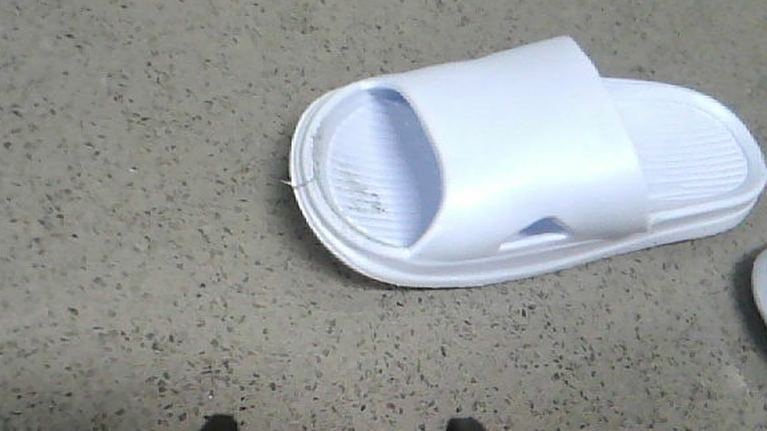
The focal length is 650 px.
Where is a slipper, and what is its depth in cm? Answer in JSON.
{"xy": [513, 164], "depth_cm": 23.2}
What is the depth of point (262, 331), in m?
0.233
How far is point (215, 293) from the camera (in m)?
0.234
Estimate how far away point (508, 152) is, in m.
0.235
